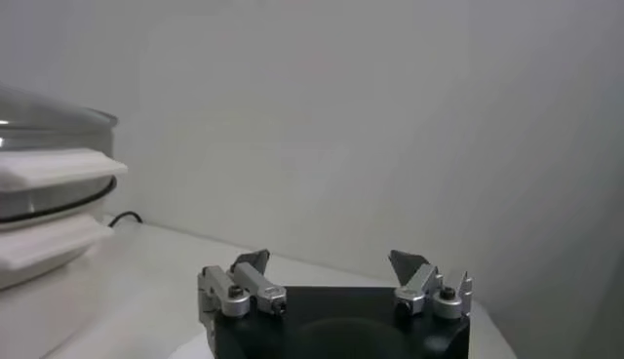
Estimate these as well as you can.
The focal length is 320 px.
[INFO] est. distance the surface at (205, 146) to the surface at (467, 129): 45.0 cm
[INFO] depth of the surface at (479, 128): 50.5 cm
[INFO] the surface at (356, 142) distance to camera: 53.8 cm
